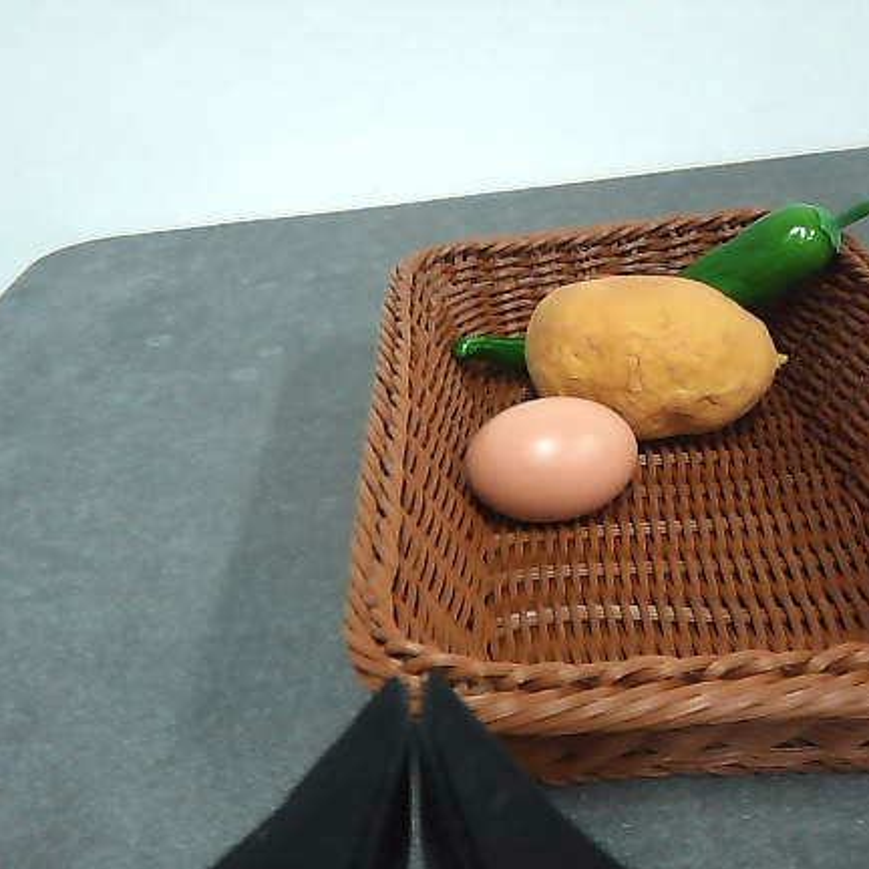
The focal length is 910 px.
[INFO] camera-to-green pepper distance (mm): 367
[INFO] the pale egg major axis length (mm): 60
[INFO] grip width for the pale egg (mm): 43
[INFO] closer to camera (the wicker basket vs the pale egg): wicker basket
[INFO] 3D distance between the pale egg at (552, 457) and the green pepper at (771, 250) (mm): 142
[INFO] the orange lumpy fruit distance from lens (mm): 326
